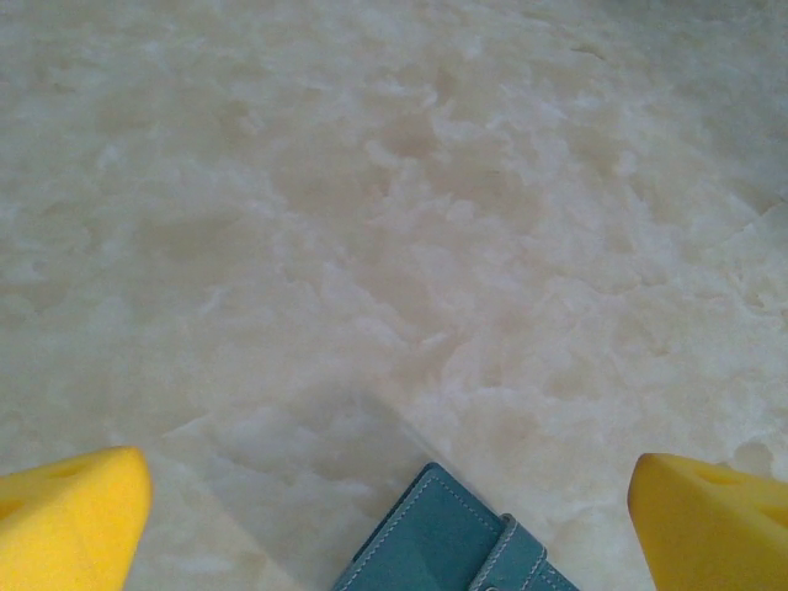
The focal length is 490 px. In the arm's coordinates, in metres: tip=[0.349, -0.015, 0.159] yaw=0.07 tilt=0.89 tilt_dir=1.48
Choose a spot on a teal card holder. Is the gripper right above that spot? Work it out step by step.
Teal card holder: pixel (441, 541)
Going straight down, the gripper lands at: (325, 499)
Error right in the picture ≈ 0.051 m
Error up in the picture ≈ -0.017 m
Picture right, in the arm's axes = (cos(yaw), sin(yaw)) = (cos(0.07), sin(0.07)) = (0.998, 0.070)
Picture up, in the arm's axes = (-sin(yaw), cos(yaw)) = (-0.070, 0.998)
Move = error right × picture right + error up × picture up = 0.051 × (0.998, 0.070) + (-0.017) × (-0.070, 0.998) = (0.052, -0.013) m
Target = tip + move = (0.349, -0.015) + (0.052, -0.013) = (0.401, -0.028) m
Length of the move = √(0.052² + (-0.013)²) = 0.054 m
Lined up (within 0.02 m)? 0.054 ≥ 0.02, so no
